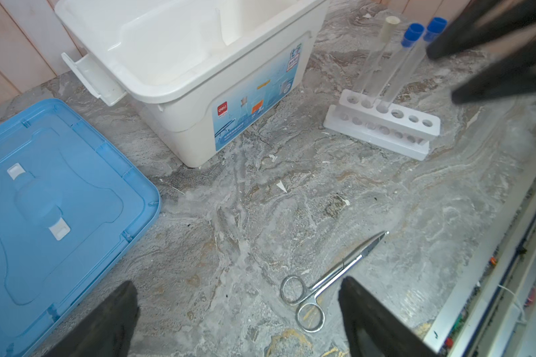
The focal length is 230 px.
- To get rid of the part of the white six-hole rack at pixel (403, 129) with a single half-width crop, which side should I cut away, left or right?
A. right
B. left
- A.
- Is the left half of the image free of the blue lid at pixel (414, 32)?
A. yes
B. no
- A.
